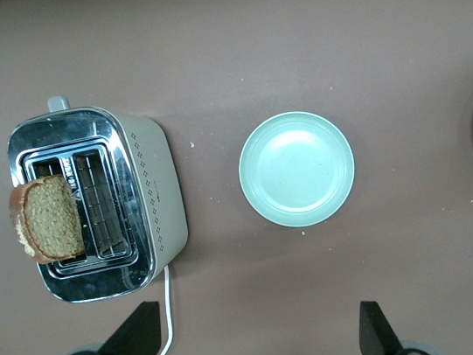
[request] Tell me the distance between the toaster at [114, 158] and the slice at [44, 212]. I need it in inches.
[reply] ~4.0 in
[request] How much distance separates the camera from the toaster at [114, 158]? I need it in inches.
[reply] ~16.6 in
[request] Check the length of the slice at [44, 212]. I need it in inches.
[reply] ~4.0 in
